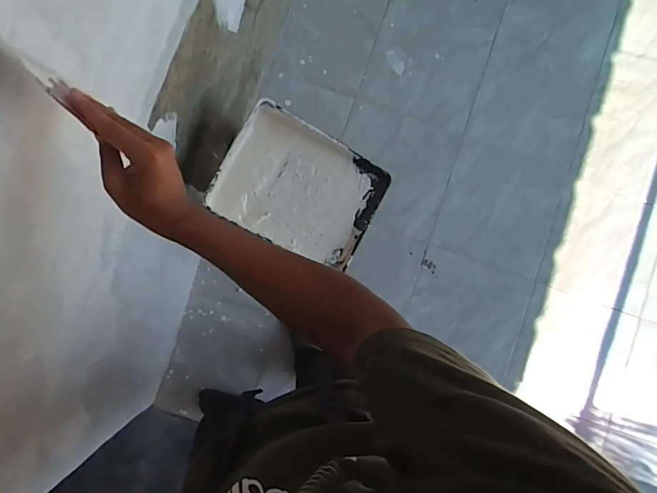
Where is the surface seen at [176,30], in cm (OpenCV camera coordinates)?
(-25.5, -36.2, 72.5)

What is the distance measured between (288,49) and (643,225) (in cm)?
128.0

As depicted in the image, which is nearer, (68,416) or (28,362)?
(28,362)

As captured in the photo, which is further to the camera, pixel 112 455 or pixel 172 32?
pixel 112 455

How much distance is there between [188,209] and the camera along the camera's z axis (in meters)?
0.44

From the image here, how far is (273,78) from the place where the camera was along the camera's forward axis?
1454 mm

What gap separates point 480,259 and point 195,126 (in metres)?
1.02

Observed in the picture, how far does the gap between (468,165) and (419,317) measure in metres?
0.54

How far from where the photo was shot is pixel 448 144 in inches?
57.68

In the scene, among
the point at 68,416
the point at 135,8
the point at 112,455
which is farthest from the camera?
the point at 112,455

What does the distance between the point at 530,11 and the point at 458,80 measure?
14.21 inches

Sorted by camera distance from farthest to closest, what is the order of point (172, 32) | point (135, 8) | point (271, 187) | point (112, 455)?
point (112, 455)
point (271, 187)
point (172, 32)
point (135, 8)

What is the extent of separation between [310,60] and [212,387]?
44.06 inches

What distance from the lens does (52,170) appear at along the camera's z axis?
0.54 metres

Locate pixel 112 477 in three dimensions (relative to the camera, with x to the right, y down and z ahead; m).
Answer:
(-0.689, 0.738, 1.381)

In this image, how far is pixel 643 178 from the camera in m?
1.39

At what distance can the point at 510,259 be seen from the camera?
4.832 ft

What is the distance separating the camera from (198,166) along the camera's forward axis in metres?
1.09

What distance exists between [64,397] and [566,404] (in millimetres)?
1455

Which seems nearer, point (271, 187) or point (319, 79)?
point (271, 187)

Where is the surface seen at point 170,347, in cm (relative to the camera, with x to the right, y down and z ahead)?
(-49.7, 31.6, 135.8)

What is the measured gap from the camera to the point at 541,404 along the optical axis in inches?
57.16

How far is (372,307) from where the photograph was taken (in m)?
0.42
